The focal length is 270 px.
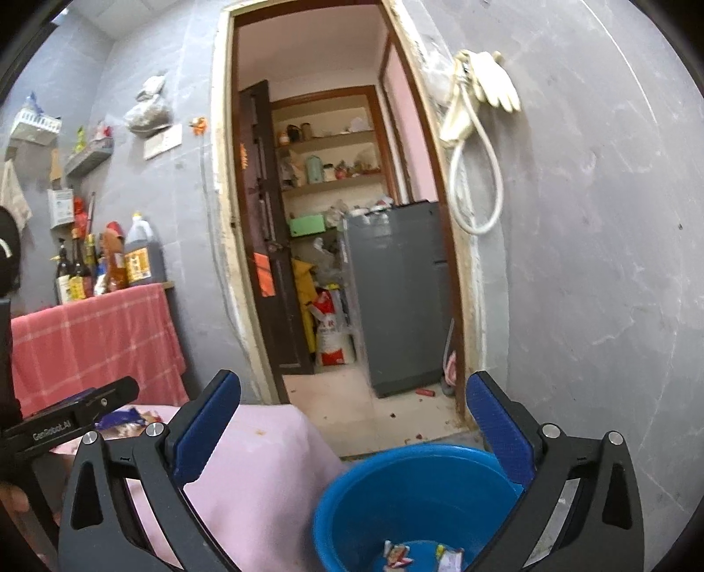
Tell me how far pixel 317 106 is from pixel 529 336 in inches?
86.76

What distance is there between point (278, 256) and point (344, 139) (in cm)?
113.8

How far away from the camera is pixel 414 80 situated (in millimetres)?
731

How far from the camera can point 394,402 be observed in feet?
3.872

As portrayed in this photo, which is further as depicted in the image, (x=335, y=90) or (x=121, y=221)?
(x=335, y=90)

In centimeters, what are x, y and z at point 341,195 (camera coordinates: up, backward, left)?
(75.8, -200.8, 5.9)

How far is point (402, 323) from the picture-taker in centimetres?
117.5

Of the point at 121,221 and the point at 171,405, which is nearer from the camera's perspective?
the point at 171,405

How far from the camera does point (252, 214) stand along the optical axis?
1.518 meters

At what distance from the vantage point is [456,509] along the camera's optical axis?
322mm

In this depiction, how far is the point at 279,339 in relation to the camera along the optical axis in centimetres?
160.7

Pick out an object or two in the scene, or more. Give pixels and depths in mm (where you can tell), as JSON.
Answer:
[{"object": "grey appliance", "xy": [396, 295], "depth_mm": 1155}, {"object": "blue wrapper", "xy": [121, 418]}, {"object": "open doorway", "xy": [317, 247], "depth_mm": 1756}]

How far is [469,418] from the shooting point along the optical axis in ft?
2.857

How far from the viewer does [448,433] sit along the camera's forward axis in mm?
881

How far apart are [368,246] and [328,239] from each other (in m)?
0.661

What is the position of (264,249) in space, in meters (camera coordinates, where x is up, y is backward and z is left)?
(0.260, -1.546, 0.504)

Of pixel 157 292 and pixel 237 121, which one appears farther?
pixel 237 121

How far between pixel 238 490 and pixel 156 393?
552 millimetres
